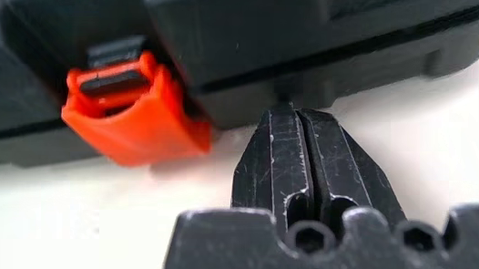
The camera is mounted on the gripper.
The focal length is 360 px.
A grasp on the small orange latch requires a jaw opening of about 3 centimeters.
